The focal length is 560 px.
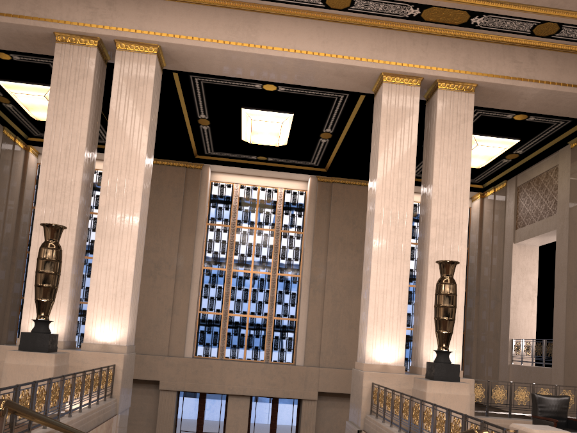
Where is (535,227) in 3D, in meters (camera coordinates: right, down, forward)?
(6.24, 0.28, 14.20)

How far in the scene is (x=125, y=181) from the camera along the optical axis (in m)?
9.87

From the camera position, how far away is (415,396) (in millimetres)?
8406

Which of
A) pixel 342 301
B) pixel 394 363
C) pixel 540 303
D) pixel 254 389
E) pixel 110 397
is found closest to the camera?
pixel 110 397

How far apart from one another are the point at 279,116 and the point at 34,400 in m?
9.01

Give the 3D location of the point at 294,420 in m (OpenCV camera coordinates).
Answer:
(0.16, 5.91, 15.82)

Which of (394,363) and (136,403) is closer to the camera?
(394,363)

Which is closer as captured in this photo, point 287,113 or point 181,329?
point 287,113

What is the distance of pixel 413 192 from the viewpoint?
33.6 feet

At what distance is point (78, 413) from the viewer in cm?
698

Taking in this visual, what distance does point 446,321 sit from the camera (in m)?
8.39

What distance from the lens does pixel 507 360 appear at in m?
14.6

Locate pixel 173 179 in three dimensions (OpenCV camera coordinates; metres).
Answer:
(-3.34, -1.07, 16.81)

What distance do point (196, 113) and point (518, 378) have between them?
10.3 metres

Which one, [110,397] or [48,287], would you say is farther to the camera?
[110,397]

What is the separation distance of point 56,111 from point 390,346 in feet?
23.0

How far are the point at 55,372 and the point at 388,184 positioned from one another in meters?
6.26

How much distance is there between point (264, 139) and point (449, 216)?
5805mm

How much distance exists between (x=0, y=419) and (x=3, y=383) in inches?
155

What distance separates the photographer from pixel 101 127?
1516 centimetres

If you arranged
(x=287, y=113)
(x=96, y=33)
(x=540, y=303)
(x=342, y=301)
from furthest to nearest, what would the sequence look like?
(x=540, y=303) → (x=342, y=301) → (x=287, y=113) → (x=96, y=33)

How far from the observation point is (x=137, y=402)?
15655mm

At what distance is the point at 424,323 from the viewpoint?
9823 millimetres
